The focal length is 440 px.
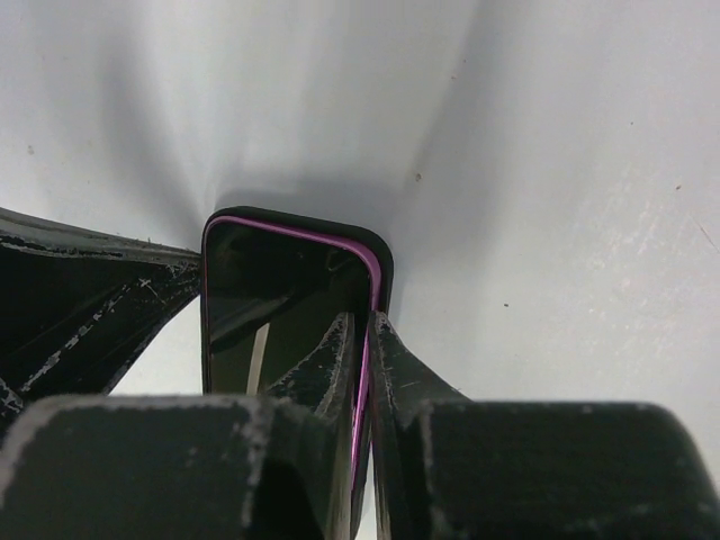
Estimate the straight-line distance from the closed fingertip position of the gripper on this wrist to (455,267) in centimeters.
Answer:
3.8

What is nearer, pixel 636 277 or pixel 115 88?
pixel 636 277

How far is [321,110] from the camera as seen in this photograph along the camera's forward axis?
0.157 m

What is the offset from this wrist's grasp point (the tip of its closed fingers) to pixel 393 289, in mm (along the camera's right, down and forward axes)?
(13, -8, 16)

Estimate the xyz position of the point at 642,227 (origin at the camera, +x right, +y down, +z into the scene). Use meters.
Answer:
(0.086, -0.012, 0.134)

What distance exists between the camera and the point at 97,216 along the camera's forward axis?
205 mm

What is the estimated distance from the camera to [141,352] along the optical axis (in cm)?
16.4

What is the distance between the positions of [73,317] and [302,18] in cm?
12.2

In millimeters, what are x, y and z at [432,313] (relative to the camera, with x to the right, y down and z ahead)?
(26, 17, 163)

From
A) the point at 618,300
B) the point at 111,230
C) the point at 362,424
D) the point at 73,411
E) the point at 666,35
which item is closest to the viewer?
the point at 73,411

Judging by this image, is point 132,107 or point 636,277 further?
point 132,107

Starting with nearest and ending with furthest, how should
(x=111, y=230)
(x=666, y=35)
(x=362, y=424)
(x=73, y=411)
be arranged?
(x=73, y=411), (x=666, y=35), (x=362, y=424), (x=111, y=230)

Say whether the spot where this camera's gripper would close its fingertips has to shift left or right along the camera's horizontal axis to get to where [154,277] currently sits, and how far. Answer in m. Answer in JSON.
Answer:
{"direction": "left", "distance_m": 0.074}

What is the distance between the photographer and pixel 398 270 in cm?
16.3

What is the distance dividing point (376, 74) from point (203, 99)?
0.230ft

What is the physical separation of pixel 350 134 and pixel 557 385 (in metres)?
0.115

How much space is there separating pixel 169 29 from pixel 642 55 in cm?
16.1

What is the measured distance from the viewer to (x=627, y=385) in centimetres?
14.8

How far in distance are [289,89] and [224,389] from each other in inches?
5.00

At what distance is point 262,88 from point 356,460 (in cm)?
14.9

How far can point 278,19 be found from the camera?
15.3 cm

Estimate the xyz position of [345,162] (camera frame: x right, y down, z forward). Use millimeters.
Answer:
(-6, -37, 159)

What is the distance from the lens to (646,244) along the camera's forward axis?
135 millimetres

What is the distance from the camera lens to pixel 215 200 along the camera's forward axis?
0.595ft

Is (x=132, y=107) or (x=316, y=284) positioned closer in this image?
(x=316, y=284)

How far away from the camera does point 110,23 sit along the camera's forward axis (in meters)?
0.175

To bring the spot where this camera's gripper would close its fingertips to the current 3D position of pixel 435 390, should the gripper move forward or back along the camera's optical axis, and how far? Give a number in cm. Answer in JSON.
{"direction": "back", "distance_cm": 6.7}
